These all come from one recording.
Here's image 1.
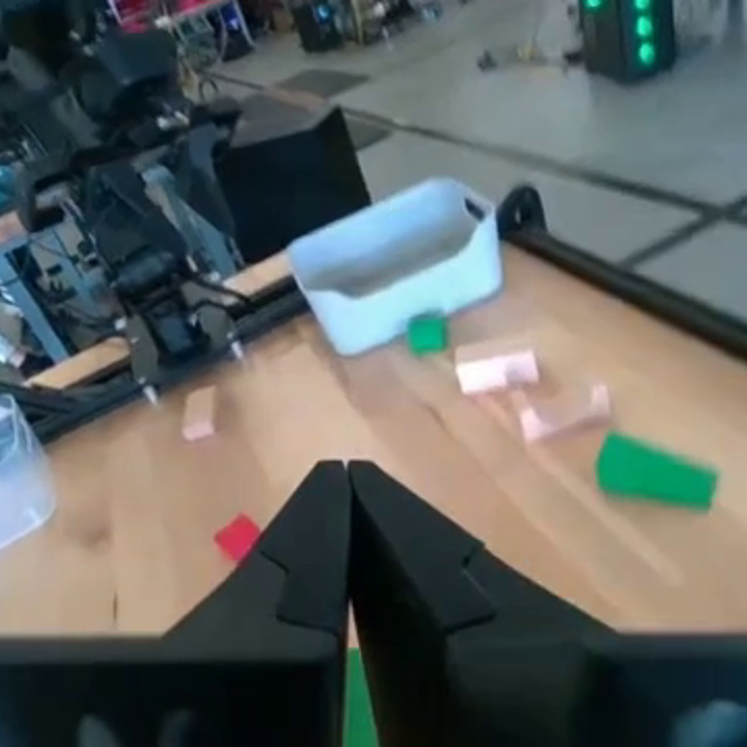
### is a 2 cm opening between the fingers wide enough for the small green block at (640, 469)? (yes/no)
No.

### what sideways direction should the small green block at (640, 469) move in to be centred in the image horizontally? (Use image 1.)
Left.

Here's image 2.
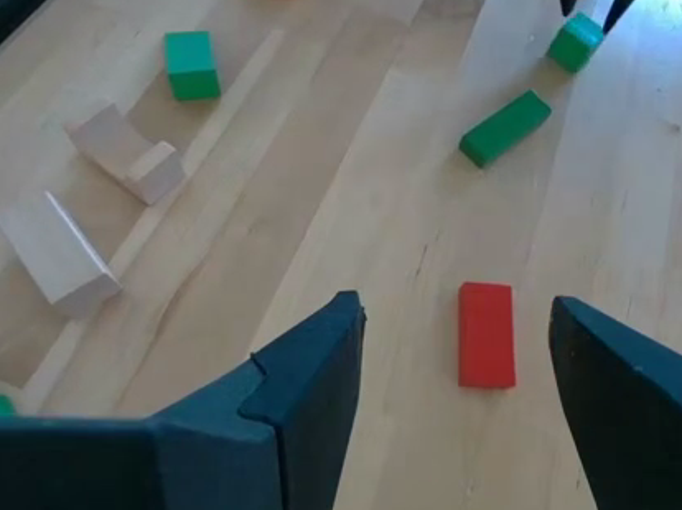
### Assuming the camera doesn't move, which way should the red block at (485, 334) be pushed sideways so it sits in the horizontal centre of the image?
Left.

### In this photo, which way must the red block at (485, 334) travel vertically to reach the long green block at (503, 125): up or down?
Up.

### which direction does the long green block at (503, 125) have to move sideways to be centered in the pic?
Left.

